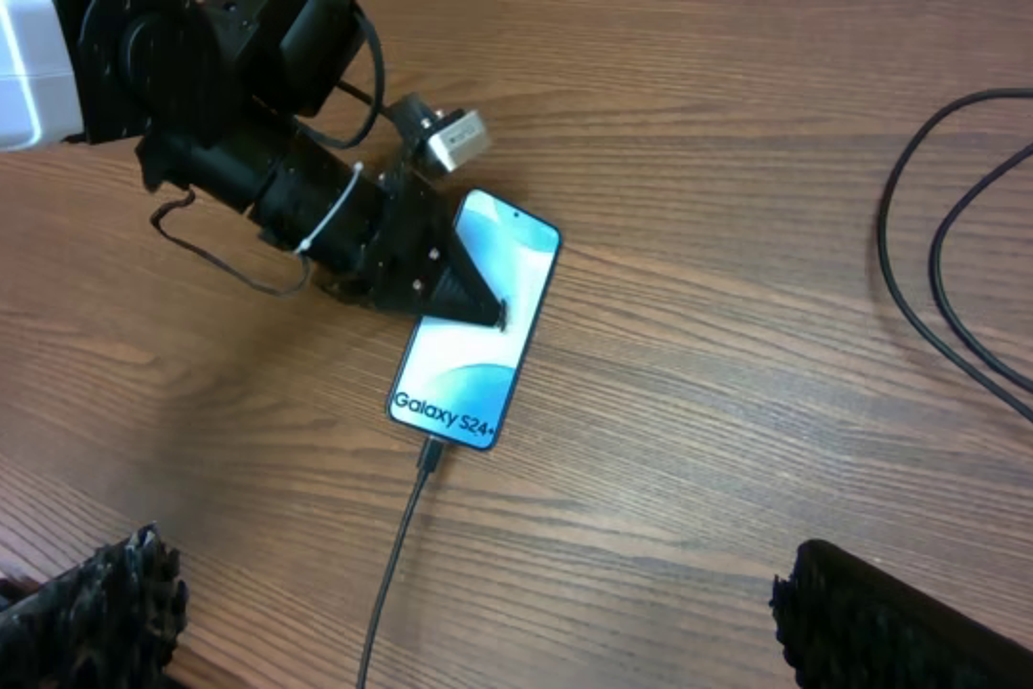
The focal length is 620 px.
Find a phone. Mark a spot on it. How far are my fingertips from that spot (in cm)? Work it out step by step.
Where the fingertips would meet: pixel (490, 569), depth ~ 9.5 cm
Phone: pixel (452, 391), depth ~ 40.8 cm
Ahead = object depth - fingertip depth = 40.8 - 9.5 = 31.3 cm
Right of the fingertips ~ -2.6 cm
Down from the fingertips ~ -0.2 cm
Total distance = sqrt(ahead**2 + right**2 + down**2) = sqrt(31.3**2 + (-2.6)**2 + (-0.2)**2) = 31.4 cm
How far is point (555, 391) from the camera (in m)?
0.405
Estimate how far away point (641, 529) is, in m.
0.368
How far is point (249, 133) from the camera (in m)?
0.305
